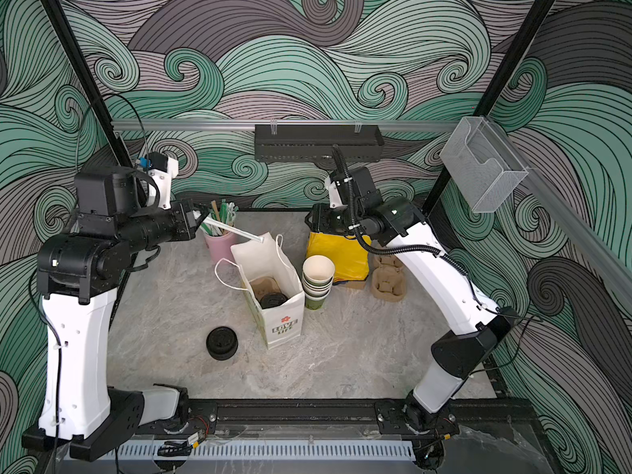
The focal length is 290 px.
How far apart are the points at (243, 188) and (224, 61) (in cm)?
46.2
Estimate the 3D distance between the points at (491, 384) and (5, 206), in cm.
127.1
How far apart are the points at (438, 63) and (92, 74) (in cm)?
100.5
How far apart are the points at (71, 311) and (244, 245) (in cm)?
49.4
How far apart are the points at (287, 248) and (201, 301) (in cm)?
36.7
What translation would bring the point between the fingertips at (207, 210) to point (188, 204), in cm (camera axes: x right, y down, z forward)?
-0.8, -0.1, -9.8
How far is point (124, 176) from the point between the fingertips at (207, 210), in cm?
20.1
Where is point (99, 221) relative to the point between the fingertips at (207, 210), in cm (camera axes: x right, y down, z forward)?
-9.1, 3.0, -19.9
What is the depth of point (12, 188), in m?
0.632
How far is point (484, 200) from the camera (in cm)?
81.3
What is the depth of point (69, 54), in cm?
79.3
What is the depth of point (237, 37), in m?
0.798
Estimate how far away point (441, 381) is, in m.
0.558
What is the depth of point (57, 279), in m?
0.334
